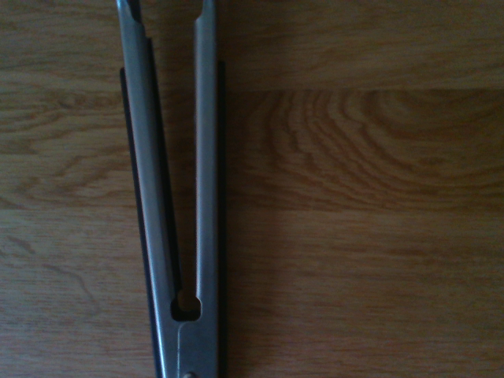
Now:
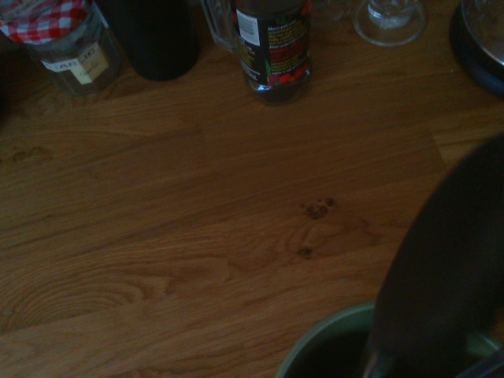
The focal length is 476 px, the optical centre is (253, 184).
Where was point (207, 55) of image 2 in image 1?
out of view
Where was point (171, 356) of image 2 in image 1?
out of view
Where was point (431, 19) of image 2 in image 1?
out of view
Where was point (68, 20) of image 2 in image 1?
out of view
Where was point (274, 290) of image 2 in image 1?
out of view
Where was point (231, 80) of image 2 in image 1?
out of view
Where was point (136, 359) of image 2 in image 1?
out of view
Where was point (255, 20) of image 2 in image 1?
out of view
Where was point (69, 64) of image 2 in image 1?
out of view
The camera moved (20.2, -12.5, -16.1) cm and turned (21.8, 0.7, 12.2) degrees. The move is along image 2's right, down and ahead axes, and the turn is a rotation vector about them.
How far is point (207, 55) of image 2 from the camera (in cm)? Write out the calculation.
Same point in image 1: out of view, so can't triangulate
Depth ≈ 48.8 cm
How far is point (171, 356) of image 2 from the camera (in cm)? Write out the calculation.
Same point in image 1: out of view, so can't triangulate
Depth ≈ 37.2 cm
